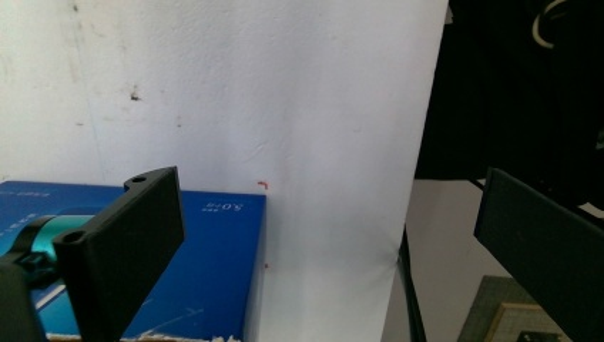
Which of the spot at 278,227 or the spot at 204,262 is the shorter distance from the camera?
The spot at 204,262

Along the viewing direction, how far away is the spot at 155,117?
27.0 cm

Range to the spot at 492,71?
35.1 cm

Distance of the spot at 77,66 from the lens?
25.3 cm

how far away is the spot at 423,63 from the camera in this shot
26.3 cm

